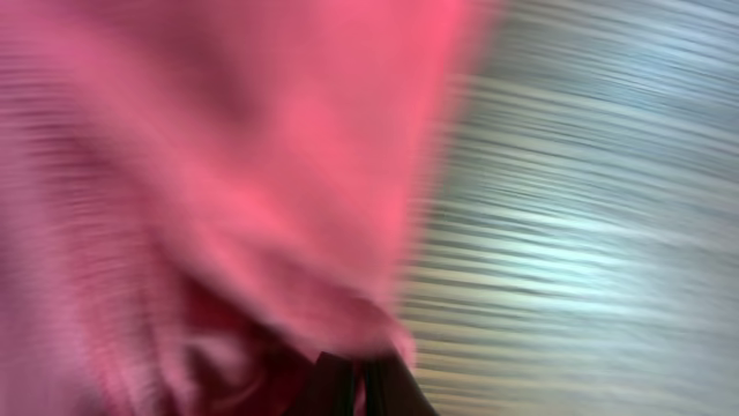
Prompt: What's the distance from my viewpoint to the surface at 280,88?
[A] 0.054 m
[B] 0.032 m
[C] 0.160 m
[D] 0.093 m
Response: [D]

Prompt: What's the length of the vector from the surface at 77,282 to the surface at 280,88?
[A] 0.040 m
[B] 0.086 m
[C] 0.185 m
[D] 0.018 m
Response: [B]

Prompt: Camera-to-surface at 84,273 range?
[A] 0.111 m
[B] 0.173 m
[C] 0.271 m
Response: [A]

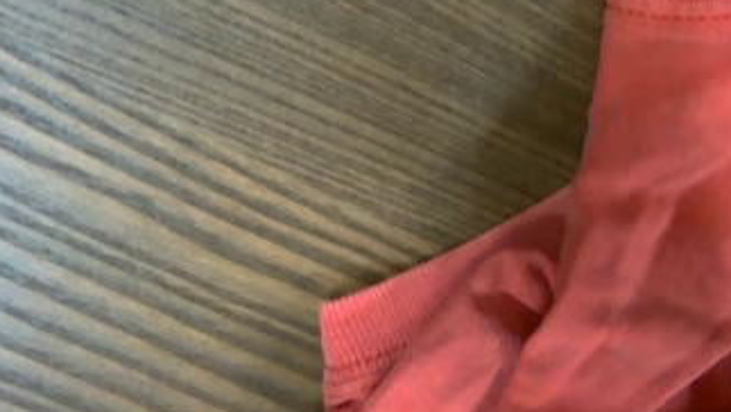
Prompt: What's the distance from my viewpoint to the surface at 39,98?
[A] 0.155 m
[B] 0.679 m
[C] 0.074 m
[D] 0.324 m
Response: [A]

Prompt: What's the length of the vector from the surface at 698,324 to the surface at 19,202?
[A] 0.068 m
[B] 0.141 m
[C] 0.290 m
Response: [B]

Prompt: Camera-to-surface at 19,202 range?
[A] 0.161 m
[B] 0.074 m
Response: [A]

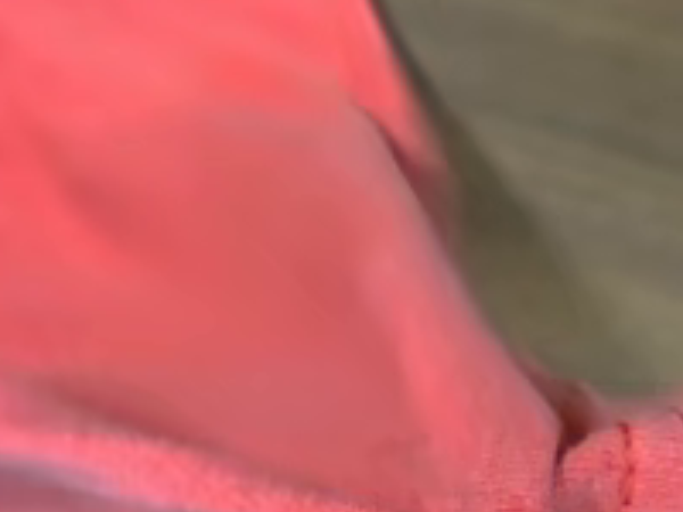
Prompt: What's the distance from my viewpoint to the surface at 537,209?
[A] 0.247 m
[B] 0.465 m
Response: [B]

Prompt: What's the length of the vector from the surface at 339,199 to the surface at 251,138?
[A] 0.048 m
[B] 0.089 m
Response: [A]

Prompt: Camera-to-surface at 302,90 range?
[A] 0.294 m
[B] 0.475 m
[C] 0.182 m
Response: [B]

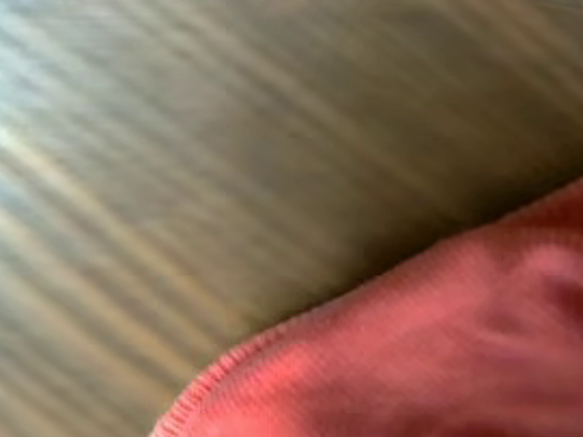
Prompt: What's the distance from my viewpoint to the surface at 100,252?
[A] 0.094 m
[B] 0.203 m
Response: [A]

Prompt: What's the length of the vector from the surface at 325,306 to the surface at 37,257?
[A] 0.019 m
[B] 0.041 m
Response: [B]

Prompt: Camera-to-surface at 448,304 range?
[A] 0.043 m
[B] 0.089 m
Response: [B]

